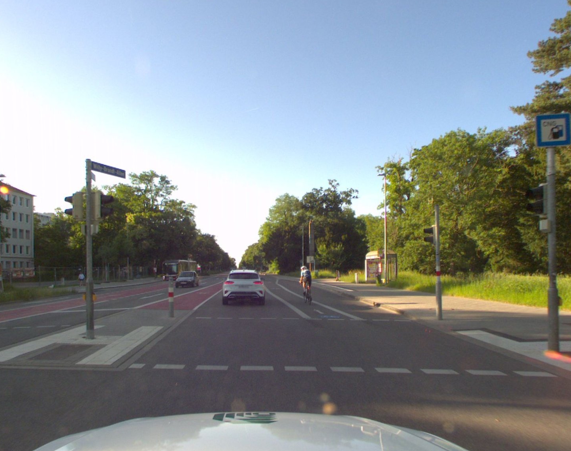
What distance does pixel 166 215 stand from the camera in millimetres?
72302

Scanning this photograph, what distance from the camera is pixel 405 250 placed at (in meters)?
45.3

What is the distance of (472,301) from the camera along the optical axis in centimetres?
1644

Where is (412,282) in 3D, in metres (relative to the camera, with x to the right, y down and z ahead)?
(8.28, 3.86, 26.63)

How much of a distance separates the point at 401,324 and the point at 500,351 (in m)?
3.43

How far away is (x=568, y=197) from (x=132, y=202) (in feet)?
214

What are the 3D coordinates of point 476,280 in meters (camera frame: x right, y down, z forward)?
(9.45, 2.84, 20.53)

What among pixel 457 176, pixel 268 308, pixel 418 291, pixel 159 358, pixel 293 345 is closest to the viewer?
pixel 159 358

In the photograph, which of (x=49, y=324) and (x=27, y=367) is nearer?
(x=27, y=367)

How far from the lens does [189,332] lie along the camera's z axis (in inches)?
349

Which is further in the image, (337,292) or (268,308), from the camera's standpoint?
(337,292)

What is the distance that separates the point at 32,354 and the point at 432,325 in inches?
380

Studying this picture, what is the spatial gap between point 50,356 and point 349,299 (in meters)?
15.8

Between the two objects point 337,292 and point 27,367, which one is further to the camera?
point 337,292

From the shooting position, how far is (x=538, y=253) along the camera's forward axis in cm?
4816

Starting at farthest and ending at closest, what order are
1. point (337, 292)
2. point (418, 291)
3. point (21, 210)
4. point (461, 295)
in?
1. point (21, 210)
2. point (337, 292)
3. point (418, 291)
4. point (461, 295)

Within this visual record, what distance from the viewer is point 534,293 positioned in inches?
619

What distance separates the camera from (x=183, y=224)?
76802 mm

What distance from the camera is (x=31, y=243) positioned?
73.4 metres

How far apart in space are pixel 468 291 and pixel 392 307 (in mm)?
6693

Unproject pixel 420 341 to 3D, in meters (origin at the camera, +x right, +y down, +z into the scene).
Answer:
(2.79, 2.44, 8.28)

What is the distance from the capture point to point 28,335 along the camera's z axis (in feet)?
26.1

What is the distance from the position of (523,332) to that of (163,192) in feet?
237
